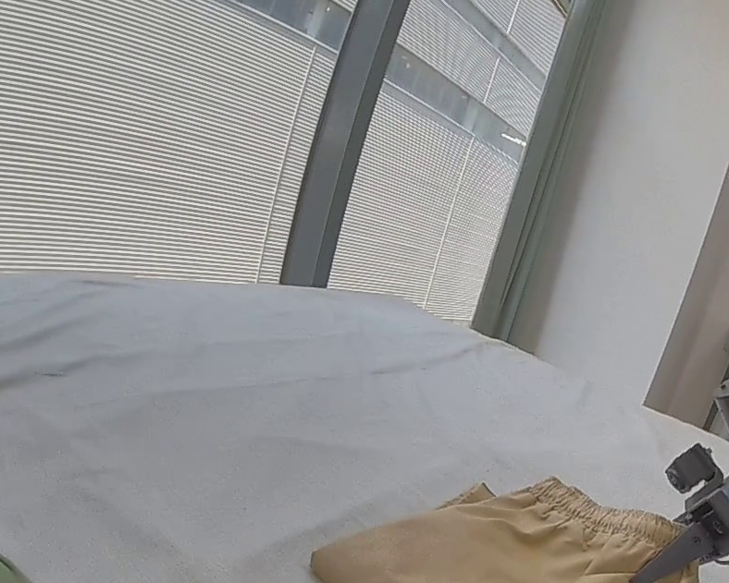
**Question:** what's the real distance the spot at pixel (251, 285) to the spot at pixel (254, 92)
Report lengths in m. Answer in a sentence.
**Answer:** Measured in 3D, the distance from the spot at pixel (251, 285) to the spot at pixel (254, 92) is 0.57 m.

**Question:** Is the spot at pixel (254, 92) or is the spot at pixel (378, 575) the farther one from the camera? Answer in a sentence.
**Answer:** In terms of distance to the camera, between the spot at pixel (254, 92) and the spot at pixel (378, 575) the larger belongs to the spot at pixel (254, 92).

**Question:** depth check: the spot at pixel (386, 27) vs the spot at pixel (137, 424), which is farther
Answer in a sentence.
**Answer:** Of the pair the spot at pixel (386, 27) and the spot at pixel (137, 424), the one farther out is the spot at pixel (386, 27).

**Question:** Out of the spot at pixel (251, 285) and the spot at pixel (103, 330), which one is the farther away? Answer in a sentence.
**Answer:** Between the spot at pixel (251, 285) and the spot at pixel (103, 330), the more distant from the lens is the spot at pixel (251, 285).

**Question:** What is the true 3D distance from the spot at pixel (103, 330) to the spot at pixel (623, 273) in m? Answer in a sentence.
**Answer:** Taking depth into account, the spot at pixel (103, 330) and the spot at pixel (623, 273) are 1.97 m apart.

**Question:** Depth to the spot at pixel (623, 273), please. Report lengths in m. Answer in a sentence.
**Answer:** The camera is separated from the spot at pixel (623, 273) by 1.95 m.

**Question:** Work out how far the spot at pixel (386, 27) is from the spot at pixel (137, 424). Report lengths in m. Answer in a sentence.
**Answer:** The spot at pixel (386, 27) and the spot at pixel (137, 424) are 1.43 m apart.

